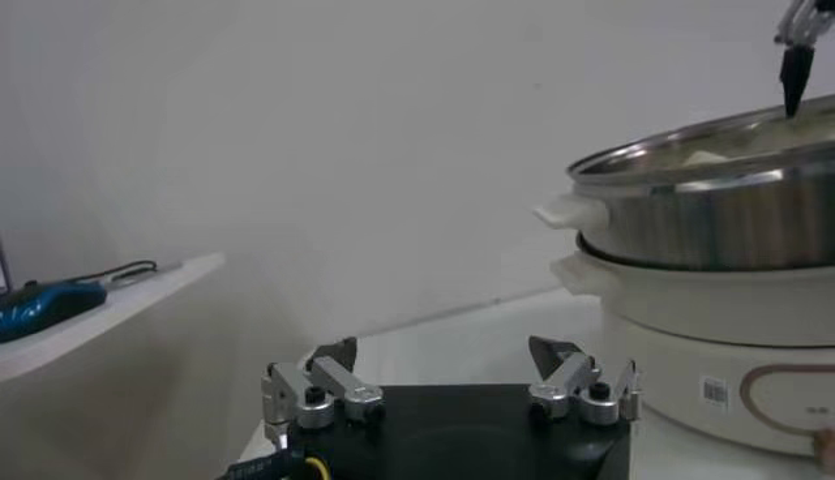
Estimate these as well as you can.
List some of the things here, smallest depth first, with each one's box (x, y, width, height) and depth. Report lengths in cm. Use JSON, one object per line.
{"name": "stainless steel steamer pot", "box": [536, 95, 299, 176], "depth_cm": 25.3}
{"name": "white electric cooker", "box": [552, 252, 283, 203], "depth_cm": 29.1}
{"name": "white shelf", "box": [0, 253, 224, 129], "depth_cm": 31.4}
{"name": "blue computer mouse", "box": [0, 282, 107, 61], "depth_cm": 38.1}

